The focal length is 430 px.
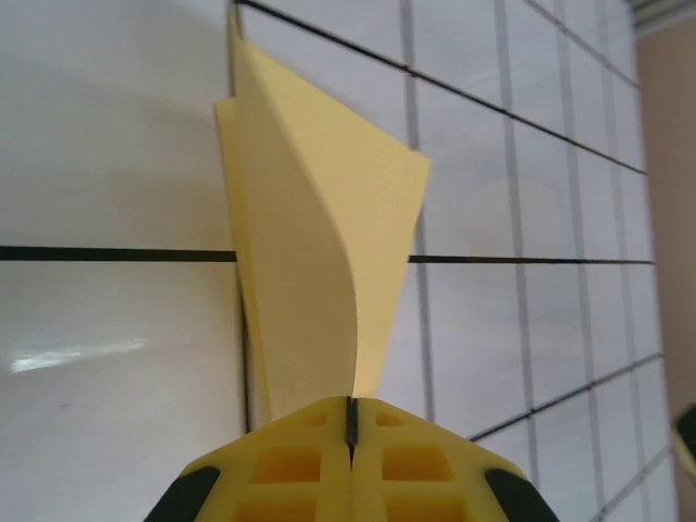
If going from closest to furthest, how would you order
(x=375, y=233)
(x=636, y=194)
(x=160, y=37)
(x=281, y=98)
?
1. (x=160, y=37)
2. (x=281, y=98)
3. (x=375, y=233)
4. (x=636, y=194)

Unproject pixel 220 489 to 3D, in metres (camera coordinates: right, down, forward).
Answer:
(-0.017, 0.031, 0.058)

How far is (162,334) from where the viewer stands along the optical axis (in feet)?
0.448

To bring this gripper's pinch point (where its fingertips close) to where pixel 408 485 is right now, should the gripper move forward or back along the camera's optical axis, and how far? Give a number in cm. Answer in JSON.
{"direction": "back", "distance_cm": 3.5}

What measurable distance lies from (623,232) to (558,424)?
226 mm

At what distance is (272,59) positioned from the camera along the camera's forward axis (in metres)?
0.171

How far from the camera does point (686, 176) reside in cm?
51.0

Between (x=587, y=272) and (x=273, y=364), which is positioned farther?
(x=587, y=272)

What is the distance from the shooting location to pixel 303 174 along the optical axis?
17.4cm

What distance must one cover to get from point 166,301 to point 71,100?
0.066m

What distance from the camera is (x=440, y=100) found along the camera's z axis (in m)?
0.243

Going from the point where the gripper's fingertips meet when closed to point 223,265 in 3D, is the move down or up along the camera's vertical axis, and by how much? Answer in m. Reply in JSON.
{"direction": "up", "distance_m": 0.033}

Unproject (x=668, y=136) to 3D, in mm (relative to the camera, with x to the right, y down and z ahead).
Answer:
(397, -157, 524)

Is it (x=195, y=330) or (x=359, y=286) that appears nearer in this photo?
(x=195, y=330)

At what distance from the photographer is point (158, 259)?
0.138 m

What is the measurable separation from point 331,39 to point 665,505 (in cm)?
53.5

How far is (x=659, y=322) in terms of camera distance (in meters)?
0.477

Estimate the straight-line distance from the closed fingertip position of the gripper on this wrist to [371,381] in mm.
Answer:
101

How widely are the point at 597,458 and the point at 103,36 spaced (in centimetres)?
41.3

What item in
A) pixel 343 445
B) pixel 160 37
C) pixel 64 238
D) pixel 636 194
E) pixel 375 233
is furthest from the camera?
pixel 636 194

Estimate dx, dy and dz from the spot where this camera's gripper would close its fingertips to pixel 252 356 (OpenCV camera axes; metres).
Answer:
(-0.035, 0.000, 0.063)

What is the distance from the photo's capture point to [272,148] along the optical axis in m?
0.166

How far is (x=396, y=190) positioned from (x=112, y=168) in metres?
0.126

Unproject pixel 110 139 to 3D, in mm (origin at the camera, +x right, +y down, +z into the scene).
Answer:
(-72, -38, 131)

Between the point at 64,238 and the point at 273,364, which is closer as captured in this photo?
the point at 64,238

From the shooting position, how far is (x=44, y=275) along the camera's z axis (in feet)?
0.386

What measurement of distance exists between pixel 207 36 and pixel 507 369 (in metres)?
0.238
